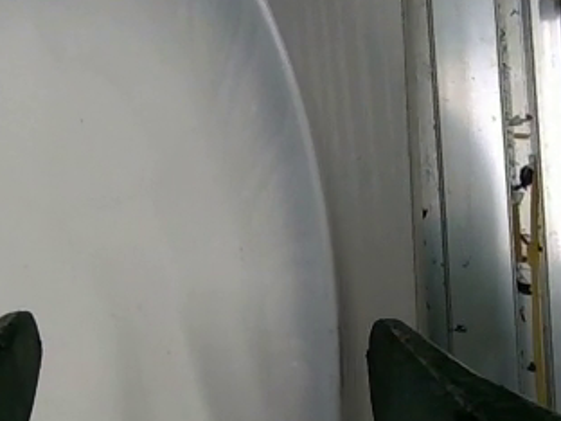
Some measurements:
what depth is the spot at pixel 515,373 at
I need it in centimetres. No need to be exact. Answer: It's roughly 22 centimetres from the lens.
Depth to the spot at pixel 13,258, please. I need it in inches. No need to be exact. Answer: 9 inches, roughly.
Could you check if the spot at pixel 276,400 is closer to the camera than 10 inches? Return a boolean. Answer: True
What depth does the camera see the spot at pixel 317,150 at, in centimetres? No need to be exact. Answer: Somewhere near 24 centimetres.
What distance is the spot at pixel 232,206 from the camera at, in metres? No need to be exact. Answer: Somewhere near 0.18 metres.
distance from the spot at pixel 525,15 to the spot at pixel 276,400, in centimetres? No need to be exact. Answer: 14 centimetres
